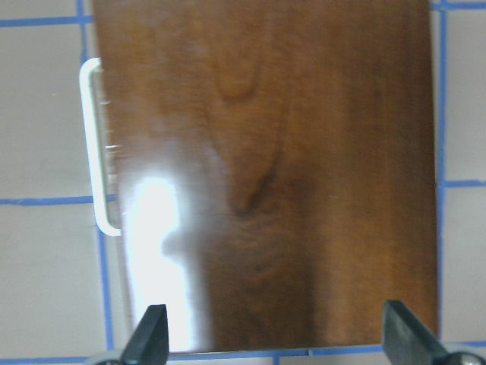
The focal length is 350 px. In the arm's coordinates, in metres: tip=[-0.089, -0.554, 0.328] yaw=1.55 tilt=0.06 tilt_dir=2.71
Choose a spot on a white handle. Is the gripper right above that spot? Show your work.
White handle: at (93, 145)
Where the gripper would land: (257, 245)
Offset right in the picture ~ -0.151 m
Offset up in the picture ~ 0.087 m
Picture right, in the arm's axes = (cos(yaw), sin(yaw)) = (cos(1.55), sin(1.55)) = (0.021, 1.000)
Picture up, in the arm's axes = (-sin(yaw), cos(yaw)) = (-1.000, 0.021)
Move = offset right * picture right + offset up * picture up = -0.151 * (0.021, 1.000) + 0.087 * (-1.000, 0.021) = (-0.090, -0.149) m
Target = tip + move = (-0.089, -0.554) + (-0.090, -0.149) = (-0.179, -0.703) m
Distance to move = sqrt((-0.090)**2 + (-0.149)**2) = 0.174 m
Lined up (within 0.02 m)? 0.174 >= 0.02, so no
